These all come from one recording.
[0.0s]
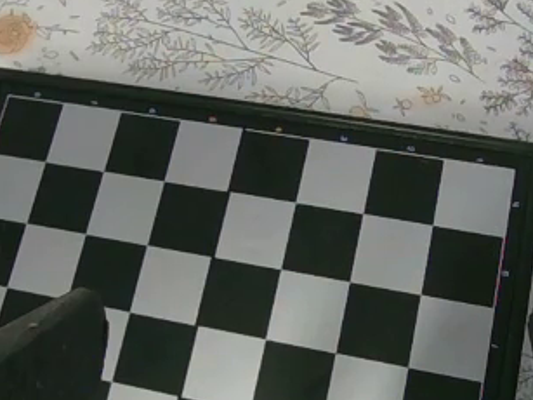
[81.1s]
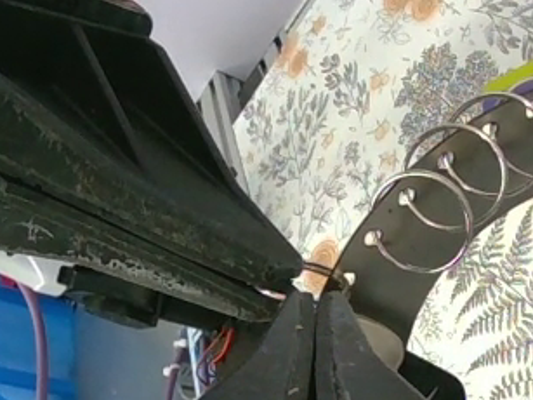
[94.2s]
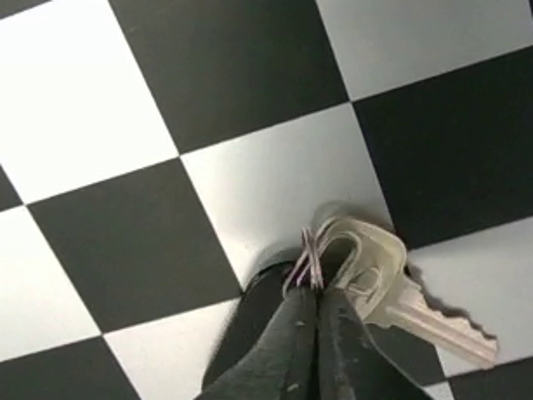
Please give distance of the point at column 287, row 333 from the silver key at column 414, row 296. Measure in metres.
0.053

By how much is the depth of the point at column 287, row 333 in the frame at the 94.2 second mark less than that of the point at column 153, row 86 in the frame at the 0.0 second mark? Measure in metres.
0.335

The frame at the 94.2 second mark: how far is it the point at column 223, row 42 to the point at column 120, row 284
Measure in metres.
0.060

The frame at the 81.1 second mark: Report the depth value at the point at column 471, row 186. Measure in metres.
0.155

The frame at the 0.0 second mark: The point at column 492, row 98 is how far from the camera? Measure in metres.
0.406

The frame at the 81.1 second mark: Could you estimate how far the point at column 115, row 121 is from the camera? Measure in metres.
0.169

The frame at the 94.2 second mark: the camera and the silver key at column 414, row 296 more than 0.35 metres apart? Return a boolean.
false

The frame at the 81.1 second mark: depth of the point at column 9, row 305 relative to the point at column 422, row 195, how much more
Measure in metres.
0.799

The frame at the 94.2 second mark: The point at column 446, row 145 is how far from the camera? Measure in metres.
0.144

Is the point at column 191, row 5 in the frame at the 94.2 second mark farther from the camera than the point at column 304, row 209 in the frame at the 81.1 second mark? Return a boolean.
false

